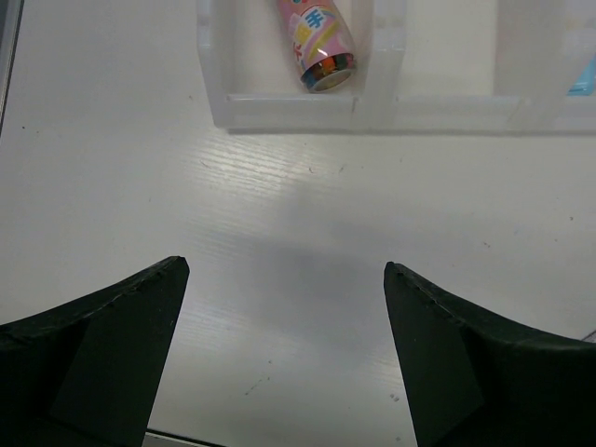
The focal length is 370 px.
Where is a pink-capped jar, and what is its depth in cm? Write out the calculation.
Location: (315, 25)
Edges: (293, 47), (348, 29)
Size in the image = √((348 − 293)² + (47 − 29)²) = 58 px
True size ≈ 4.2 cm
Distance from the camera = focal length × true size / size in the image = 370 × 4.2 / 58 = 26.8 cm
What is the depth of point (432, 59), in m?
0.301
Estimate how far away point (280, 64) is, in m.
0.300
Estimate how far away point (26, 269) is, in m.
0.317
